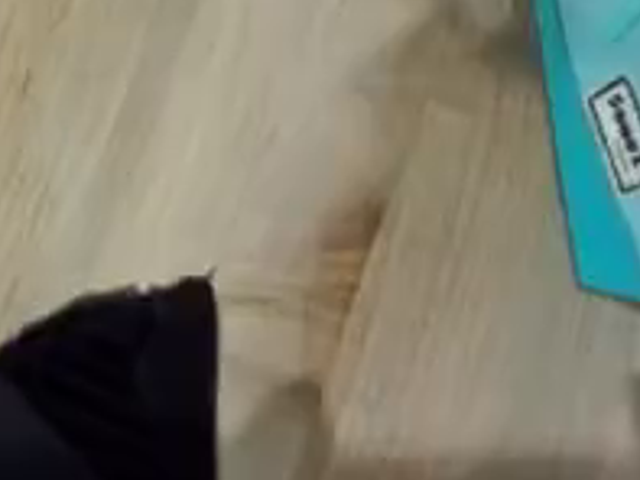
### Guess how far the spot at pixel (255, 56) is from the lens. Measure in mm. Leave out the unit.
430

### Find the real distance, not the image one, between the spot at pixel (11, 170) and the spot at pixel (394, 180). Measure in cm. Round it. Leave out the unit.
14

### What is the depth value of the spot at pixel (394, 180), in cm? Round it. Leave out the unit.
41

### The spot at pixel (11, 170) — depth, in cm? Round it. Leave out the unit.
43

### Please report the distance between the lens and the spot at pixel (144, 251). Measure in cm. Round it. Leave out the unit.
42

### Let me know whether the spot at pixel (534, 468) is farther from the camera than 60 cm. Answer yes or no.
no

